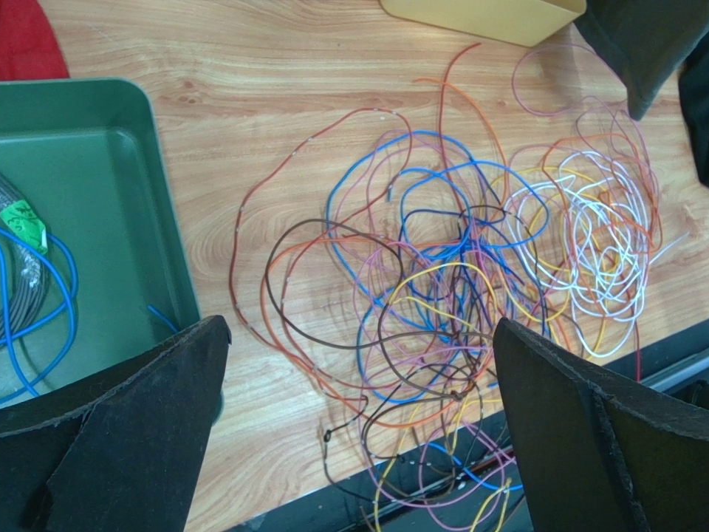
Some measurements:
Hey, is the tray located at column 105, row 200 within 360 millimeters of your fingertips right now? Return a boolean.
true
